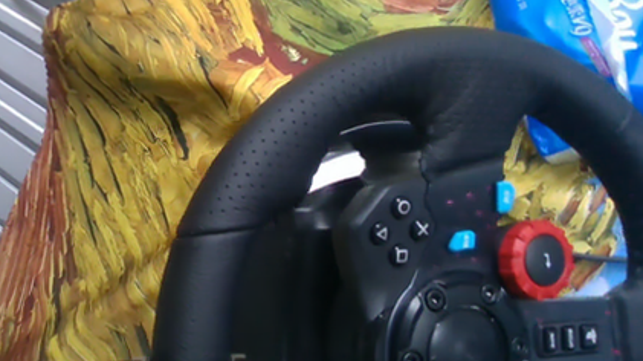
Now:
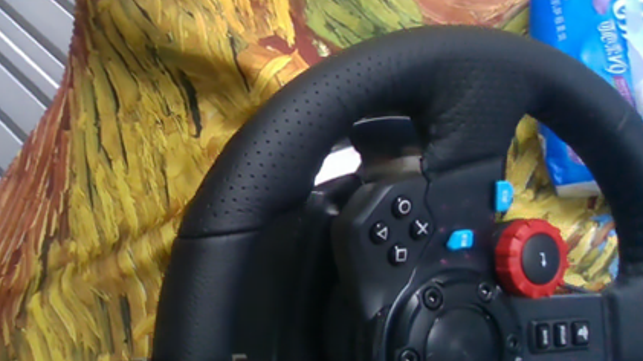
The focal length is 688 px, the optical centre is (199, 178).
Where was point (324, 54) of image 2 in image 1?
[295, 58]
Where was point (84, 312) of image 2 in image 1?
[103, 348]
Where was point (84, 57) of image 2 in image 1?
[63, 97]
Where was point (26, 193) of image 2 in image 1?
[29, 239]
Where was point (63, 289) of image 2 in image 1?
[78, 329]
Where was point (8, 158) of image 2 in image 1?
[7, 208]
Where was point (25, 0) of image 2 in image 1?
out of view
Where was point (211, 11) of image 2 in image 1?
[177, 34]
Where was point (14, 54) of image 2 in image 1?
out of view
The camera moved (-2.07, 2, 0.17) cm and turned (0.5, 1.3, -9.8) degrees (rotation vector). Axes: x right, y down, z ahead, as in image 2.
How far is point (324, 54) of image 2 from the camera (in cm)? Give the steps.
In image 1: (295, 58)
Lens distortion: small
Without the rotation = (295, 58) rotated by (-0.5, -1.3, 9.8) degrees = (297, 81)
Shift in x = 297 - 324 = -27 px
Pixels from centre = 297 - 199 = 98 px
Depth = (focal length · move right - pixels from centre · move ahead) / shift = (688 · (-2.07) - 98 · 0.17) / (-27) = (-1424.16 - 16.66) / (-27) = -1440.82 / (-27) = 53.4 cm
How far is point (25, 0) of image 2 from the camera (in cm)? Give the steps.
In image 1: out of view, so can't triangulate
Depth ≈ 69.1 cm
